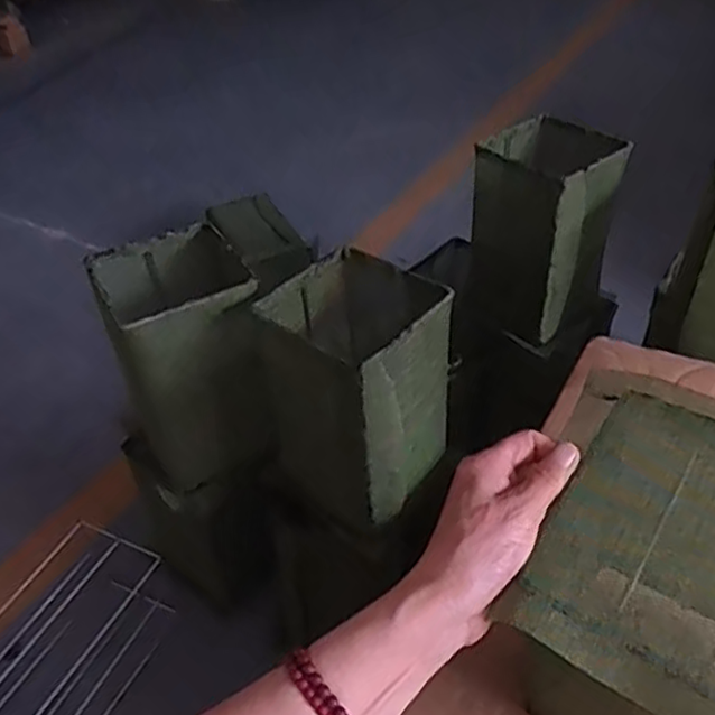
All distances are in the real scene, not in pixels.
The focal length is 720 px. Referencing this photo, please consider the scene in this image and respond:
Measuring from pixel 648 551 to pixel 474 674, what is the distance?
10.25 inches

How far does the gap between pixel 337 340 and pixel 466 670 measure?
353 mm

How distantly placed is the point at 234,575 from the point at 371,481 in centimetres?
37.4

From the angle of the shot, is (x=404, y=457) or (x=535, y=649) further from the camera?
(x=404, y=457)

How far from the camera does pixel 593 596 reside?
359 mm

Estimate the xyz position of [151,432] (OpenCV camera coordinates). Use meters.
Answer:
(-0.229, 0.083, 0.803)

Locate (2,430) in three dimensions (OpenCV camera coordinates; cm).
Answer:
(-71.0, 14.7, 144.5)

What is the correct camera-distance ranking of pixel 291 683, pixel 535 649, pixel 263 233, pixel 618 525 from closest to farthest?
1. pixel 291 683
2. pixel 618 525
3. pixel 535 649
4. pixel 263 233

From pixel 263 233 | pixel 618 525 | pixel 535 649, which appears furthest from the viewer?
pixel 263 233

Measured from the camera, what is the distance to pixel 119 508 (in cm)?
114.1

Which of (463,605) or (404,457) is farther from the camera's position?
(404,457)

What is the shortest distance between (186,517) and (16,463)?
738 mm

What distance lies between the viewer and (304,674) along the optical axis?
0.344 m

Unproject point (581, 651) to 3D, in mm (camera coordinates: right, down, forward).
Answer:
(107, 140, 345)

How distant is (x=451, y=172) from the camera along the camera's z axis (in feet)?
5.789

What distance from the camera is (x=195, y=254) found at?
79.7cm

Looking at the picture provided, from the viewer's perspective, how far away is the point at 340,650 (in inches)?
13.83

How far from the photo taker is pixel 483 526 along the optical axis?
0.374m

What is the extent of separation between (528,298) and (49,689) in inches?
31.27

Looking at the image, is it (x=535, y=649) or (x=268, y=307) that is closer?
(x=535, y=649)

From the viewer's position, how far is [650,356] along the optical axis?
0.836 m

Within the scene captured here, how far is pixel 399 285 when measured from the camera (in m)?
0.739

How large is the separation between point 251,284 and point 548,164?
0.495 m
